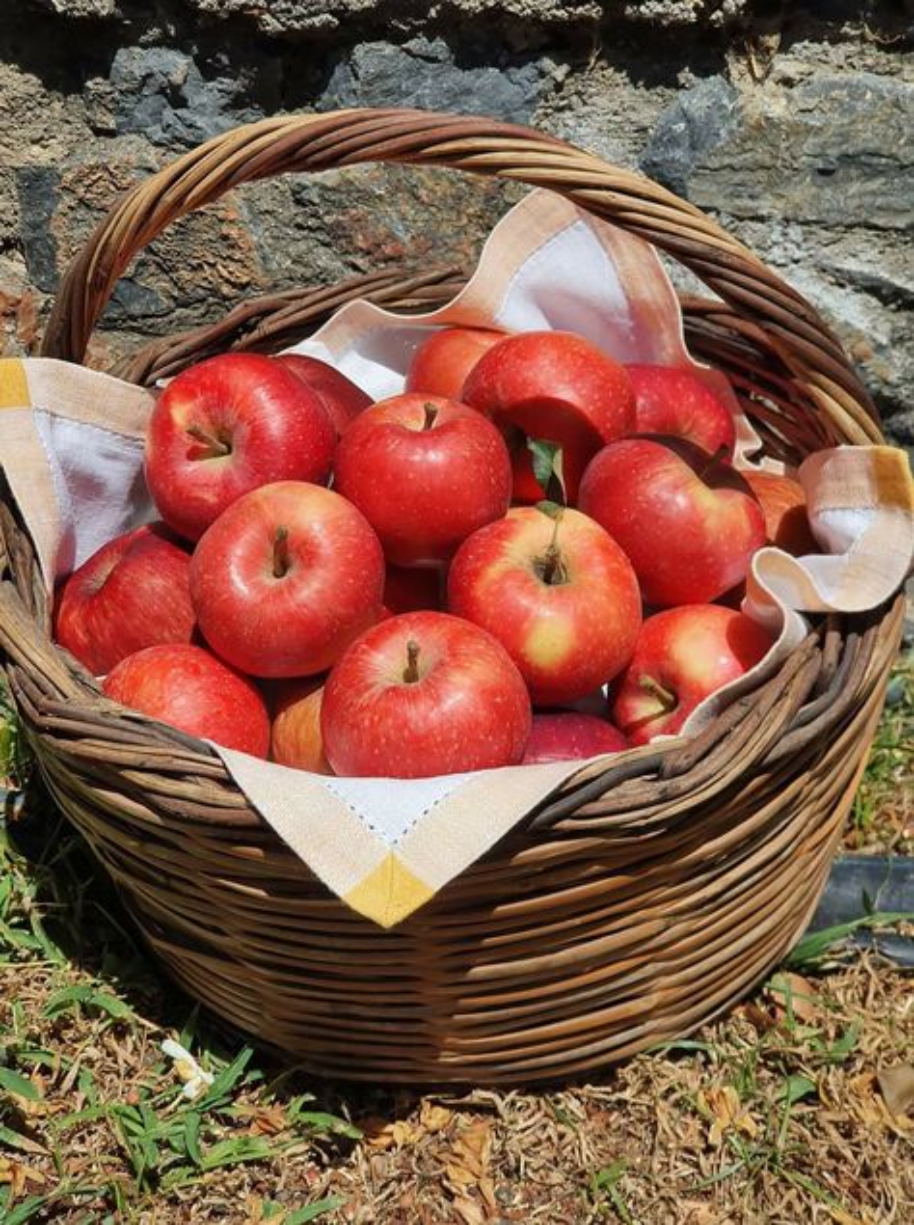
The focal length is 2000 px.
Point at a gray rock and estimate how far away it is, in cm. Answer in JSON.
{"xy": [432, 81], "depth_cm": 90.9}
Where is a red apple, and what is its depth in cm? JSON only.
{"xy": [425, 701], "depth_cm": 69.5}
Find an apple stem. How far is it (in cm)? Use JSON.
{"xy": [554, 554], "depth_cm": 75.1}
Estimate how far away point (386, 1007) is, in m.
0.716
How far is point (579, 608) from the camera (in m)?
0.745
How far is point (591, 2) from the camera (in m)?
0.884
